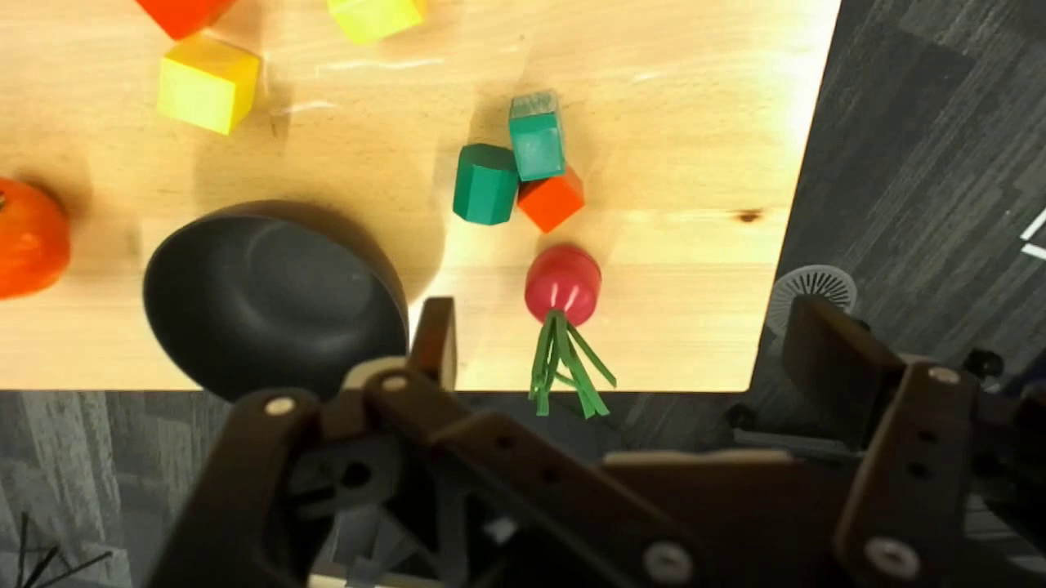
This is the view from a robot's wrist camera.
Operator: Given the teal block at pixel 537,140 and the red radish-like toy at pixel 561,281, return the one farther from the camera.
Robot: I think the red radish-like toy.
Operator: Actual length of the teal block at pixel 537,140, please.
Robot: My estimate is 2.0 inches.
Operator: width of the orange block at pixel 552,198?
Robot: Just about 1.6 inches.
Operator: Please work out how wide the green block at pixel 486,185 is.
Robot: The green block at pixel 486,185: about 1.6 inches.
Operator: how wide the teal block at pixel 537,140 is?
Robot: Somewhere near 1.2 inches.
